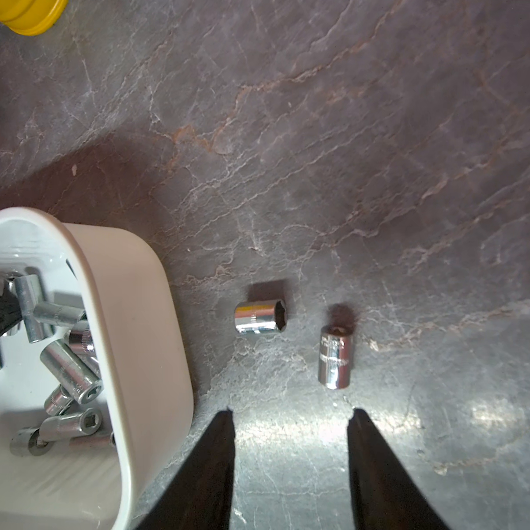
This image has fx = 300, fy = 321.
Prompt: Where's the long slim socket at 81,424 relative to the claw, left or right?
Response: My answer: left.

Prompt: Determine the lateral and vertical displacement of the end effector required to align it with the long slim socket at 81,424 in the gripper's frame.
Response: Shift 14.8 centimeters to the left and 10.5 centimeters down.

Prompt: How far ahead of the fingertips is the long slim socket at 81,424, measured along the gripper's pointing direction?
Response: I'd say 7.7 centimeters.

